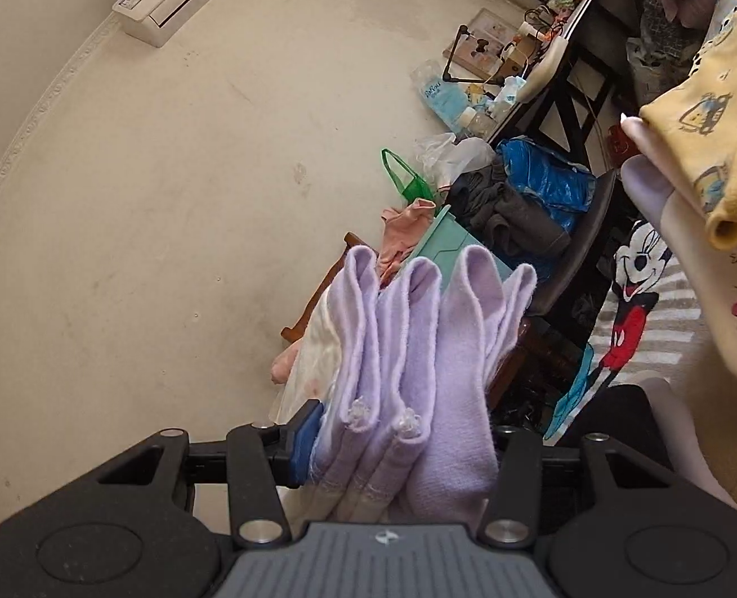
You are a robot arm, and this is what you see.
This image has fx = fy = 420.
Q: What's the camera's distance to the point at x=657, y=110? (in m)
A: The point at x=657, y=110 sits about 0.194 meters away.
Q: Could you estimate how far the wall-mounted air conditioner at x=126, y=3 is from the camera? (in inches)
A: Looks like 49.3 inches.
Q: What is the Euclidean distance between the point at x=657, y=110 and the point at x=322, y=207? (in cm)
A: The distance is about 131.6 centimeters.
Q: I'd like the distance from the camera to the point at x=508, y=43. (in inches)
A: Depth: 58.7 inches.
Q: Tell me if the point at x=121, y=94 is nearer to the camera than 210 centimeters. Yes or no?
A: Yes.
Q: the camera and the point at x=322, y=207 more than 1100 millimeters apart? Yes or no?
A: Yes.
